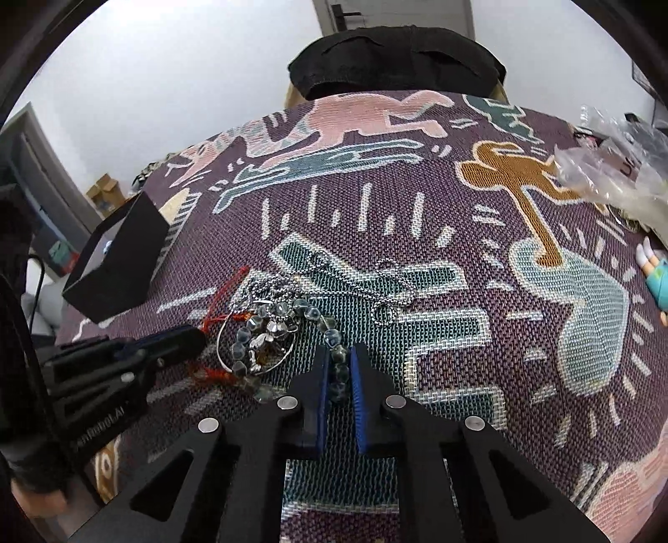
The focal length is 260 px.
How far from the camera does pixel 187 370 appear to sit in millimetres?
142

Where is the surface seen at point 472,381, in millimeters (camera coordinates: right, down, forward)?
(65, 46, 107)

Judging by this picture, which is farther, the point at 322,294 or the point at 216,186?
the point at 216,186

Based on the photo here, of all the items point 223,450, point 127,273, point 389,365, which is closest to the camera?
point 223,450

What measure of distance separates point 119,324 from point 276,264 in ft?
0.590

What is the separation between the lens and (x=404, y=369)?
0.119m

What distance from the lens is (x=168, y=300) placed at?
184 mm

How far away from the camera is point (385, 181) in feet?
0.685

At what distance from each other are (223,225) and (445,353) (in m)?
0.216

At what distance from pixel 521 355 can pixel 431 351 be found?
0.051 meters

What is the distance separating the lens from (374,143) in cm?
26.0

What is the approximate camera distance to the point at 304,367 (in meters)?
0.130

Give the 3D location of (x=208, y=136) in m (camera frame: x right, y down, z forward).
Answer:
(-0.902, -1.048, 1.394)

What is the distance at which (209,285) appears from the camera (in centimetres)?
18.1

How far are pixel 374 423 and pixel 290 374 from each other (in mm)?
71

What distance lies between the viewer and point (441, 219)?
0.560 ft

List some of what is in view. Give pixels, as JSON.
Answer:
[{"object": "grey bead bracelet", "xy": [334, 354]}, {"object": "silver chain", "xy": [355, 288]}]

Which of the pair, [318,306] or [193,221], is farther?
[193,221]
